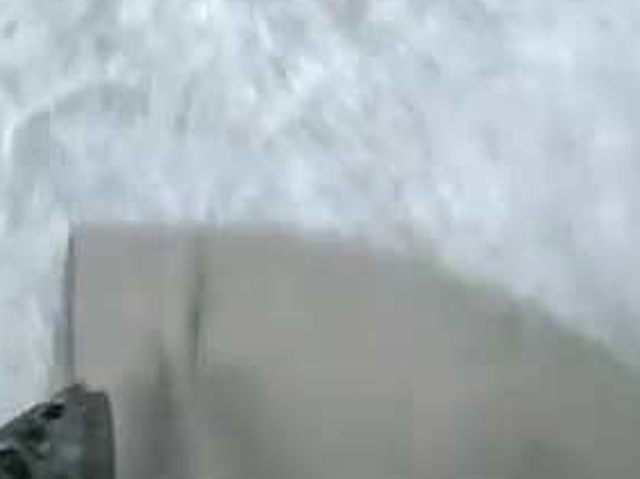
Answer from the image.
### What is the distance between the camera and the point at column 500, row 239 in centimetres? No need to be exact.
The scene depth at the point at column 500, row 239 is 16 centimetres.

### Could you tell me how far apart the point at column 128, row 48 and the point at column 500, row 239 really are in centimetres? No need to be exact.
The vector from the point at column 128, row 48 to the point at column 500, row 239 has a length of 6 centimetres.

### So how far away from us is the point at column 28, row 298 in this picture in centimetres? No need to be exact.
The distance from the camera to the point at column 28, row 298 comes out to 15 centimetres.

